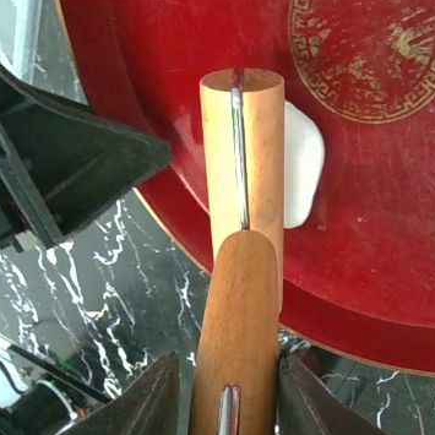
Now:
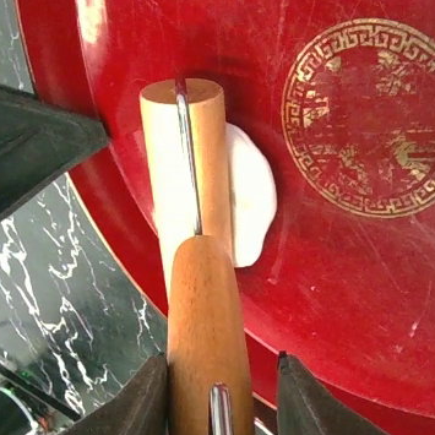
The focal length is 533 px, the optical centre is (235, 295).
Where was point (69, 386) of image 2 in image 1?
[109, 374]
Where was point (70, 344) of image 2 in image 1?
[112, 331]
